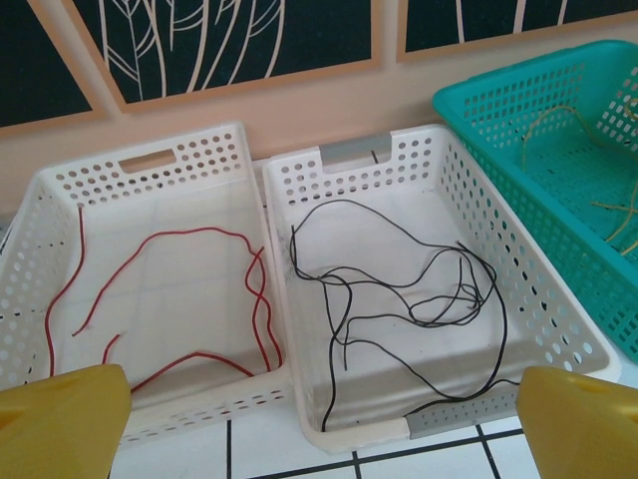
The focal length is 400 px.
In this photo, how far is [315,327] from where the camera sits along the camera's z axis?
0.38 metres

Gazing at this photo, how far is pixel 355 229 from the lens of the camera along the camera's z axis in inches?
17.74

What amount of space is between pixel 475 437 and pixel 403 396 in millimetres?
61

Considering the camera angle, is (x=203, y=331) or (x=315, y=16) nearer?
(x=203, y=331)

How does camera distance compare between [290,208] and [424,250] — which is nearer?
[424,250]

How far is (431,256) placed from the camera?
0.41 metres

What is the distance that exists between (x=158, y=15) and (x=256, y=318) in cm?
33.7

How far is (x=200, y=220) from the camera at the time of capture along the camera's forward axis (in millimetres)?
489

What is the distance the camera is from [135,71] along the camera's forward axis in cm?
45.5

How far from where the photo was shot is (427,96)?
21.10 inches

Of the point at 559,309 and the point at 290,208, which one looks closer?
the point at 559,309

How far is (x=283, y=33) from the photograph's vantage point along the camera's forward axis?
0.45 metres

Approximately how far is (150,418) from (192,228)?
0.26m

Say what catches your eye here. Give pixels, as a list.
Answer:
- black cable (344, 203)
- red cable (202, 229)

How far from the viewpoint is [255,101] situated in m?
0.50

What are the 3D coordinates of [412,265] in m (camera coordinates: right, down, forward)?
(0.099, 0.025, 0.411)

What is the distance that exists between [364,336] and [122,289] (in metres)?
0.27

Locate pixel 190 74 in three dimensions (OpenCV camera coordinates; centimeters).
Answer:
(-15.0, -19.9, 46.7)
